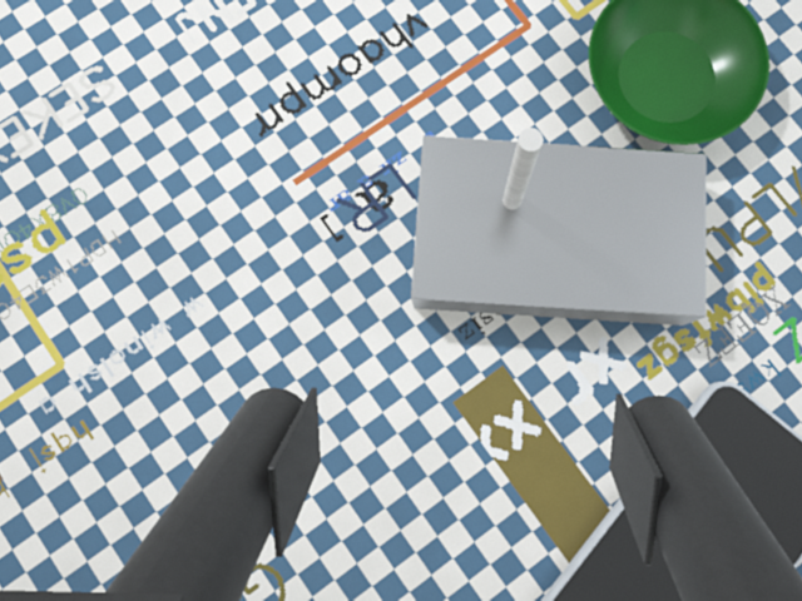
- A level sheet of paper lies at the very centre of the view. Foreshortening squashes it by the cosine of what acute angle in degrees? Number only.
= 10
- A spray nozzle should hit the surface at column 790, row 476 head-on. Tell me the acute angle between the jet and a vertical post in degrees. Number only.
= 0
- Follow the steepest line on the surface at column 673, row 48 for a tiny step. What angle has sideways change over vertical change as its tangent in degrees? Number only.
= 90
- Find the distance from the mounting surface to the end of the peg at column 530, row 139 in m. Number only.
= 0.063
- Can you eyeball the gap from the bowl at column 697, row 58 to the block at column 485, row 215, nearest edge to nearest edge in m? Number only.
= 0.006
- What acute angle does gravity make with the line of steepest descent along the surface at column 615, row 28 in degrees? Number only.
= 49
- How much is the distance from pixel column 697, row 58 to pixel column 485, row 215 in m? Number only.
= 0.133
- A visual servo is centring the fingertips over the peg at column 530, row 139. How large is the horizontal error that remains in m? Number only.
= 0.091
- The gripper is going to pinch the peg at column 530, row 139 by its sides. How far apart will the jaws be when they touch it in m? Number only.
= 0.008
